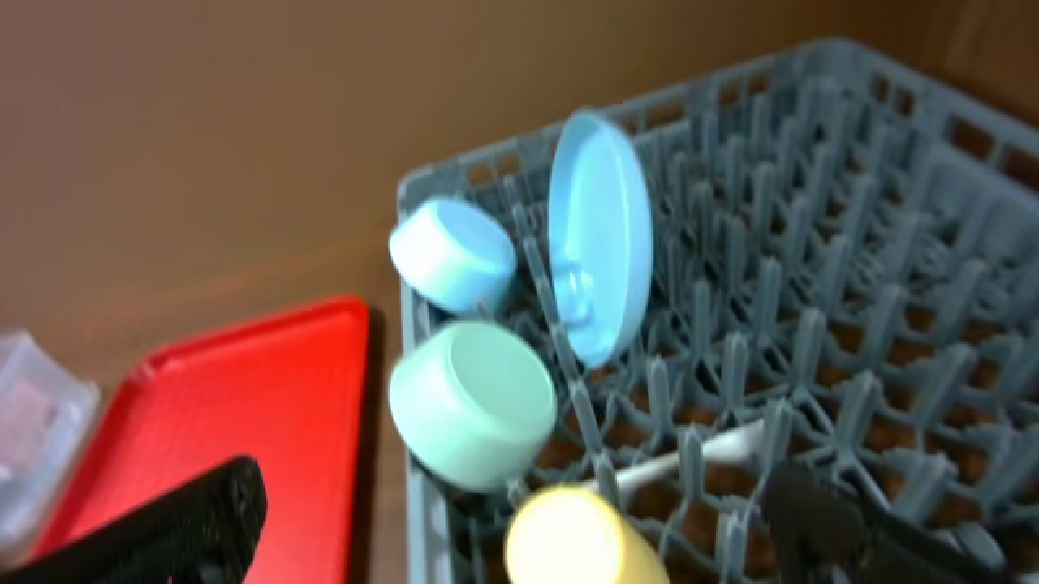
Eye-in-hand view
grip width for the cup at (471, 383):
105 mm
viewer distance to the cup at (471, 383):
330 mm
